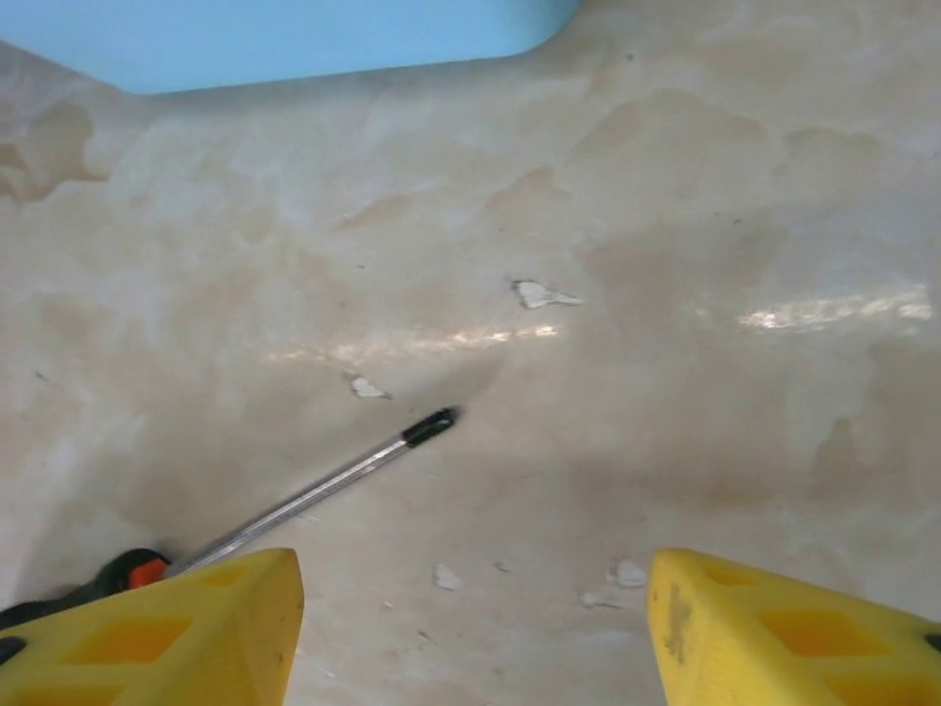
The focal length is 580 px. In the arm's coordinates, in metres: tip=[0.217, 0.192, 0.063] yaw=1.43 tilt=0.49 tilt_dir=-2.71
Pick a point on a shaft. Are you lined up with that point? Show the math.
Shaft: at (325, 487)
Spot straight below the gripper: (532, 491)
Error right in the image ≈ -0.057 m
Error up in the image ≈ -0.003 m
Image right, in the arm's axes = (cos(yaw), sin(yaw)) = (cos(1.43), sin(1.43)) = (0.140, 0.990)
Image up, in the arm's axes = (-sin(yaw), cos(yaw)) = (-0.990, 0.140)
Move = error right * image right + error up * image up = -0.057 * (0.140, 0.990) + (-0.003) * (-0.990, 0.140) = (-0.005, -0.057) m
Goal = tip + move = (0.217, 0.192) + (-0.005, -0.057) = (0.212, 0.135) m
Length of the move = sqrt((-0.005)^2 + (-0.057)^2) = 0.057 m
Lined up (within 0.02 m)? 0.057 >= 0.02, so no
